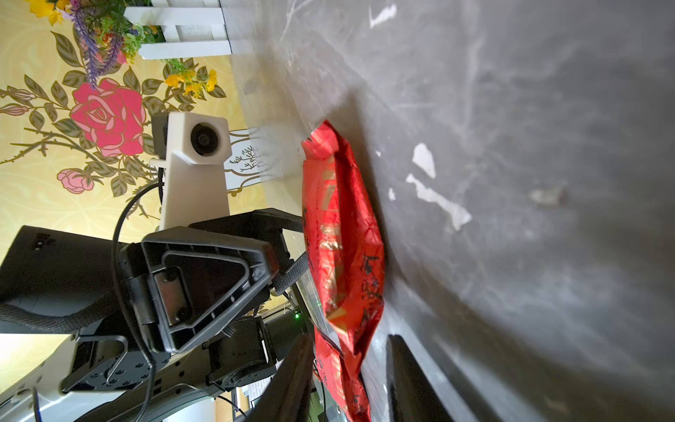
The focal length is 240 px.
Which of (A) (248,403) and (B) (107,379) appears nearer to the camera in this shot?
(B) (107,379)

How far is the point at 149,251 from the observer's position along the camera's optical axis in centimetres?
13.7

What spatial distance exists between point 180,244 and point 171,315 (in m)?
0.038

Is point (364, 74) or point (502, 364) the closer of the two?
point (502, 364)

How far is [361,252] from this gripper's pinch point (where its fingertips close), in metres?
0.036

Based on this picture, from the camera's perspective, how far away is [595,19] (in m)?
0.034

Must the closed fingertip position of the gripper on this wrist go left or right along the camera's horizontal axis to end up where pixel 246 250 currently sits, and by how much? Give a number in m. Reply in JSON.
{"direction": "left", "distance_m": 0.051}

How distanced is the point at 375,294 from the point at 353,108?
0.072 m

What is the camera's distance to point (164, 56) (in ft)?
1.120

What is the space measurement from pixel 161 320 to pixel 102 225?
52.4 centimetres

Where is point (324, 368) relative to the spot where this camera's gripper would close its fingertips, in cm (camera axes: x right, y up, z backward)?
(-1.9, -8.3, -12.2)

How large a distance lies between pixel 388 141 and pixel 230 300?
0.383ft

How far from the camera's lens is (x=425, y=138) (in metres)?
0.068

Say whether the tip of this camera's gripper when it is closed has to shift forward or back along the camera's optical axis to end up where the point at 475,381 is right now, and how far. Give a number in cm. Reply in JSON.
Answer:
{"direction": "back", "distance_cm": 2.0}

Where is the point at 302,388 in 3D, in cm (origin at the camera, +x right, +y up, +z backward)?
(-1.5, -5.7, -8.2)

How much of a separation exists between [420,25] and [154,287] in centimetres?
17.4

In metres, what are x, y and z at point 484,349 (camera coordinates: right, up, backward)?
(0.040, -0.037, -0.069)

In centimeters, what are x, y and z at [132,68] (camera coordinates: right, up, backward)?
(-38.1, 24.0, -42.5)

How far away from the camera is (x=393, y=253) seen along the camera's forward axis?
0.100 m

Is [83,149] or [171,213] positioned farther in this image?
[83,149]

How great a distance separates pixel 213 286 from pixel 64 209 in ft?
1.791

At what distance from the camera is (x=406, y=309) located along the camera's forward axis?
0.103 metres

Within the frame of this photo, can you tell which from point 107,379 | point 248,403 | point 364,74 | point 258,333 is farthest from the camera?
point 248,403

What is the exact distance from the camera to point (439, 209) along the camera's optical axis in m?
0.070

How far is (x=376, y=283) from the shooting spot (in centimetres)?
9.8

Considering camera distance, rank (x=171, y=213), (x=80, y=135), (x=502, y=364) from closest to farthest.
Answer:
(x=502, y=364) < (x=171, y=213) < (x=80, y=135)

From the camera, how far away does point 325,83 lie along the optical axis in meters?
0.116
